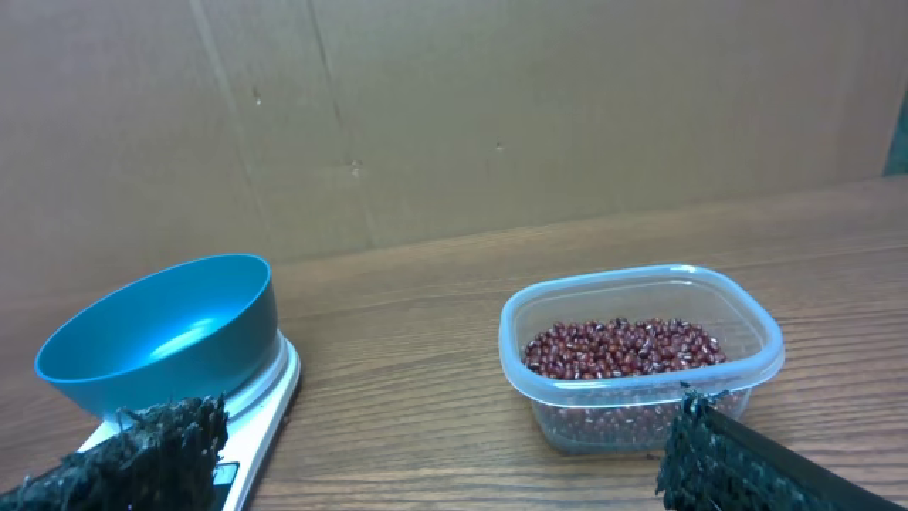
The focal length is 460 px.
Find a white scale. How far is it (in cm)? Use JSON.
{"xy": [257, 405], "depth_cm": 35.1}
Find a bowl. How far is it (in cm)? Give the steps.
Pixel: (600, 416)
Edges: (507, 377), (782, 338)
Apparent size = √((782 - 507)² + (377 - 338)²) = 278 px
Actual size ≈ 15.1 cm
Depth = focal length · actual size / apparent size = 460 · 15.1 / 278 = 25.0 cm
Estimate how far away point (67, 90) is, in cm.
57.8
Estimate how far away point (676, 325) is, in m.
0.326
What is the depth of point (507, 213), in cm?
61.9
